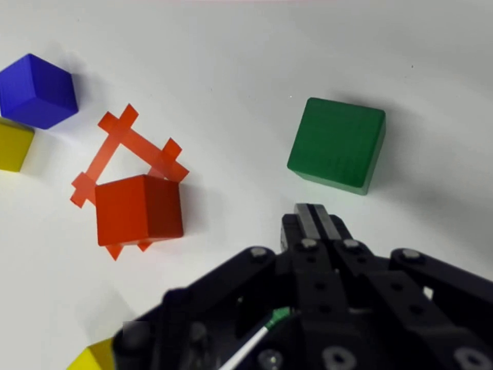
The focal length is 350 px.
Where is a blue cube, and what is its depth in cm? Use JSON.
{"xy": [35, 92], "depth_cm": 32.9}
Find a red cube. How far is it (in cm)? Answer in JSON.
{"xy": [138, 210], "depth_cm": 26.7}
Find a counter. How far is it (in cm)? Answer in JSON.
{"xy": [226, 61], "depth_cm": 31.4}
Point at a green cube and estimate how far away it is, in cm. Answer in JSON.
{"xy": [330, 144], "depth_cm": 21.9}
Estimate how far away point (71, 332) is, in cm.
33.6
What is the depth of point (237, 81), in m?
0.307
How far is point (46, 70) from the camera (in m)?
0.351
